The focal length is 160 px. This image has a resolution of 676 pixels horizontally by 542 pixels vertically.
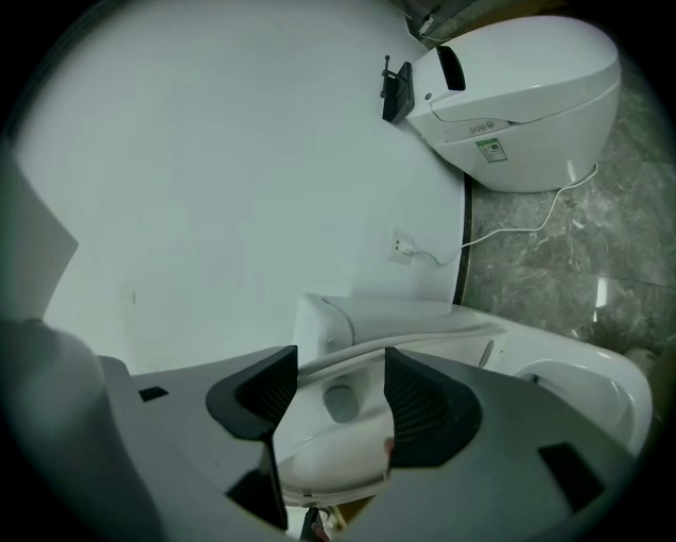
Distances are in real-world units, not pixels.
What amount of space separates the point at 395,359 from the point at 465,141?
566 millimetres

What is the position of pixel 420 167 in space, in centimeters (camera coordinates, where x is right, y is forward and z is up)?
(27.6, 44.5, 34.7)

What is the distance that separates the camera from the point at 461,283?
614 millimetres

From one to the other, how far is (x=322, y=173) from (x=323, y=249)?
0.559 ft

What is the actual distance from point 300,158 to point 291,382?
1.247ft

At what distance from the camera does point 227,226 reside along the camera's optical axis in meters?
0.261

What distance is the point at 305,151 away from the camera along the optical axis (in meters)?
0.300

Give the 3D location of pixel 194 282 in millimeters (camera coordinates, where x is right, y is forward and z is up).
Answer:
(-271, 244, -21)

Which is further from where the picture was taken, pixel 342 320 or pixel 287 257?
pixel 287 257

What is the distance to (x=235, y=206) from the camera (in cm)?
26.2

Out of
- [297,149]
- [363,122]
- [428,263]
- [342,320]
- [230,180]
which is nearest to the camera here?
[342,320]

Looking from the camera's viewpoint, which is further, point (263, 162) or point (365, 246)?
point (365, 246)

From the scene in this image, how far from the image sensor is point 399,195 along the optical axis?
41.7 cm

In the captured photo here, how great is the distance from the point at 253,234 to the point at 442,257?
59.7 cm

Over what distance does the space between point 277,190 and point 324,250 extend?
15.8 cm

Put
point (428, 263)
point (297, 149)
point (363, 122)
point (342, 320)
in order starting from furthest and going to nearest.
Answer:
point (428, 263) → point (363, 122) → point (297, 149) → point (342, 320)

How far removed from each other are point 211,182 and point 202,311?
25.0 cm

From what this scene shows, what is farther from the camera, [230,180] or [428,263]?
[428,263]

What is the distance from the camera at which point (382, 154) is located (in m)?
0.381

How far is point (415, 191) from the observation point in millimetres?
442

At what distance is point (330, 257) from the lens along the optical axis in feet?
1.160

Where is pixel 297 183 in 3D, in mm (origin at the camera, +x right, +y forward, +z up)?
(-85, 306, 183)

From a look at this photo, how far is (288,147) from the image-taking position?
28.4 cm
